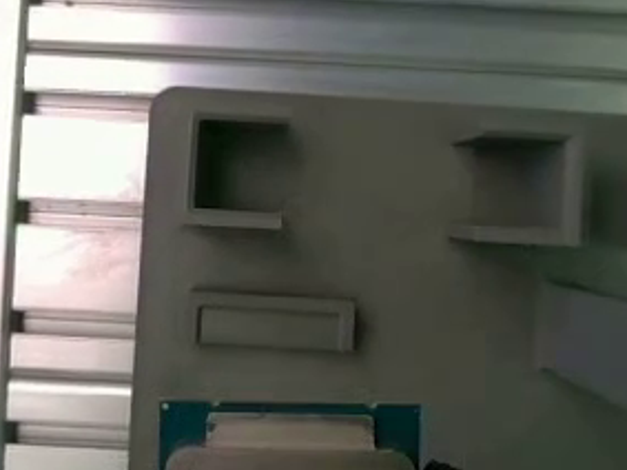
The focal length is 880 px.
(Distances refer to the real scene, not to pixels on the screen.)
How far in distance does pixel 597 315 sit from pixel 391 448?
0.14m

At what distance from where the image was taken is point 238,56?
1.042 ft

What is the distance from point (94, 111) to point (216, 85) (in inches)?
1.80

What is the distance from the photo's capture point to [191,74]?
0.32 m

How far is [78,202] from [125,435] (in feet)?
0.28

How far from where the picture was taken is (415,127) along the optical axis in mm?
317

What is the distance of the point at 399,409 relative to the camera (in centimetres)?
17.2

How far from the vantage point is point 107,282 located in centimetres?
31.6

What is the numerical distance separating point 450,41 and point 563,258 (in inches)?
3.46

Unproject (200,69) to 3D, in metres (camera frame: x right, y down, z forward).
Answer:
(-0.041, -0.060, 0.317)

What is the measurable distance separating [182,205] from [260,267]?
5.2cm

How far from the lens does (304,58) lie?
1.049 feet

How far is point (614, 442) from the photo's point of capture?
1.080ft

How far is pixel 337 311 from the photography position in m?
0.31

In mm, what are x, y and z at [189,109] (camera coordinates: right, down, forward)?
(-45, -45, 311)

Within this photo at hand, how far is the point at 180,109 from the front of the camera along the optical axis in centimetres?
31.0

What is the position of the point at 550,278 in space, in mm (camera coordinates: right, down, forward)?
(84, 15, 324)

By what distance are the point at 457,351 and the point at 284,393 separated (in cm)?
6.3
